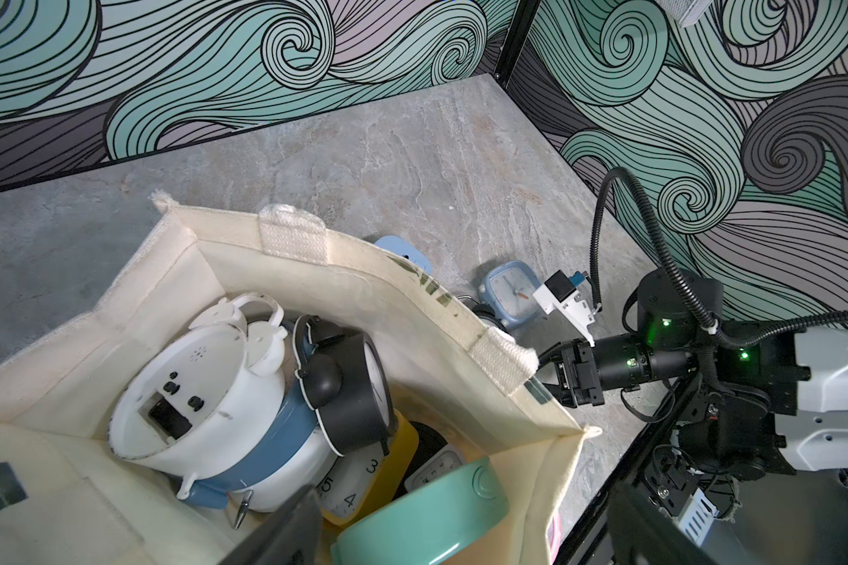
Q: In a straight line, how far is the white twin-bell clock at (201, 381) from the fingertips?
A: About 200mm.
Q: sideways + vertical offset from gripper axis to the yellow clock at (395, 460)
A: Left 64mm and down 170mm.
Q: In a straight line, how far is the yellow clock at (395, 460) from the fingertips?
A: About 236mm.
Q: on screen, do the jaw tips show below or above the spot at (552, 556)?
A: Above.
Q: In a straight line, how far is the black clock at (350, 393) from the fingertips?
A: About 171mm.
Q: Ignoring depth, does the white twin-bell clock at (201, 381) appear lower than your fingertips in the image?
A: No.
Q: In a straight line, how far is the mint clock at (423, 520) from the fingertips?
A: About 137mm.
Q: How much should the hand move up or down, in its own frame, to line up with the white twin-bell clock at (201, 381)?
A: Down 46mm.
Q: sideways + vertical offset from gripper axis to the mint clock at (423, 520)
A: Left 26mm and down 117mm.
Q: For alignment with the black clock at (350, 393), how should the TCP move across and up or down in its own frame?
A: Left 83mm and down 76mm.
